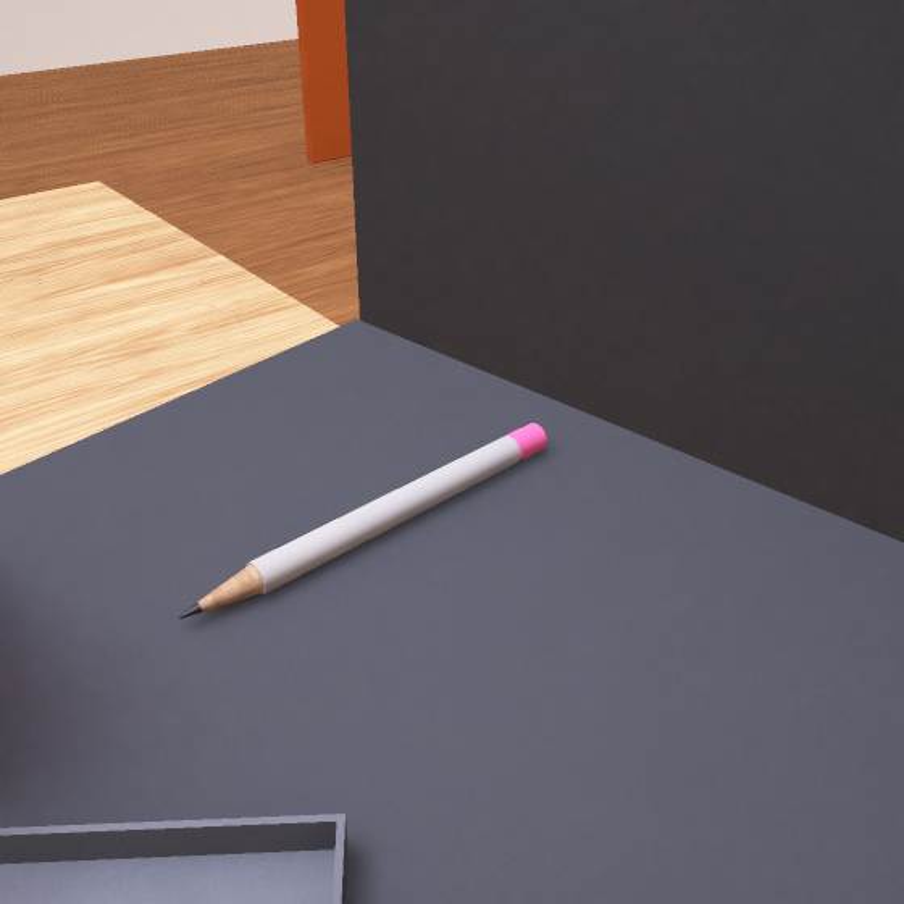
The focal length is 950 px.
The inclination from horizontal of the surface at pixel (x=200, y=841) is 90°.
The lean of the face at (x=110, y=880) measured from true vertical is 90°.
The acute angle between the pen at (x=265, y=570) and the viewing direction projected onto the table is 48°.
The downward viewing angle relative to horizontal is 33°.
